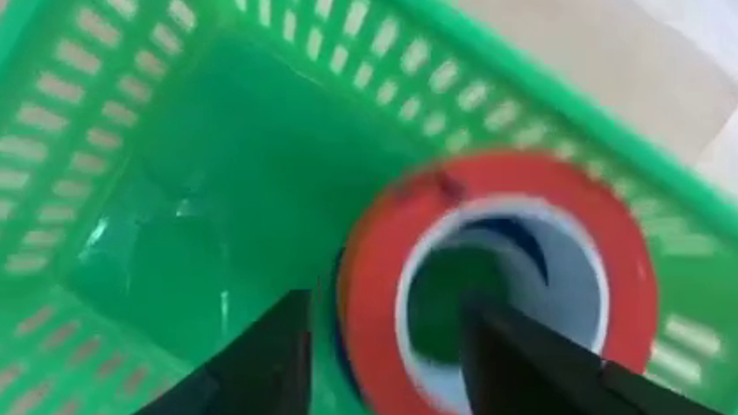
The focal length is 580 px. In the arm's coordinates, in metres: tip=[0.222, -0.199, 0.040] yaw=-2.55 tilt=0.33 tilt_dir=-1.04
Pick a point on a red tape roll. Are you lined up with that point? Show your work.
Red tape roll: at (373, 286)
Where the gripper would land: (398, 322)
Gap right in the picture ≈ -0.005 m
Gap up in the picture ≈ 0.007 m
Picture right, in the arm's axes = (cos(yaw), sin(yaw)) = (cos(-2.55), sin(-2.55)) = (-0.830, -0.558)
Picture up, in the arm's axes = (-sin(yaw), cos(yaw)) = (0.558, -0.830)
Move = gap right × picture right + gap up × picture up = -0.005 × (-0.830, -0.558) + 0.007 × (0.558, -0.830) = (0.008, -0.003) m
Goal = tip + move = (0.222, -0.199) + (0.008, -0.003) = (0.230, -0.202) m
Length of the move = √(0.008² + (-0.003)²) = 0.009 m
Lined up (within 0.02 m)? 0.009 < 0.02, so yes
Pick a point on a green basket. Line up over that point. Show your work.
Green basket: at (136, 173)
Where the gripper would land: (398, 322)
Gap right in the picture ≈ -0.064 m
Gap up in the picture ≈ 0.030 m
Picture right, in the arm's axes = (cos(yaw), sin(yaw)) = (cos(-2.55), sin(-2.55)) = (-0.830, -0.558)
Picture up, in the arm's axes = (-sin(yaw), cos(yaw)) = (0.558, -0.830)
Move = gap right × picture right + gap up × picture up = -0.064 × (-0.830, -0.558) + 0.030 × (0.558, -0.830) = (0.070, 0.011) m
Goal = tip + move = (0.222, -0.199) + (0.070, 0.011) = (0.292, -0.188) m
Length of the move = √(0.070² + 0.011²) = 0.071 m
Lined up to begin with (within 0.02 m)? 0.071 ≥ 0.02, so no
